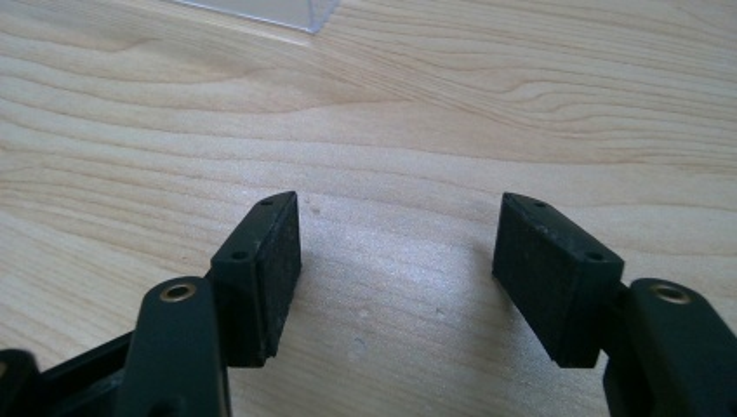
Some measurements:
Estimate how far from the lens the spot at pixel (193, 146) is.
13.2 centimeters
What's the length of the vector from the spot at pixel (193, 146) to the spot at pixel (470, 277)?
10.3 centimeters
Looking at this photo, what's the depth of the spot at pixel (518, 235)?
8.6 centimeters
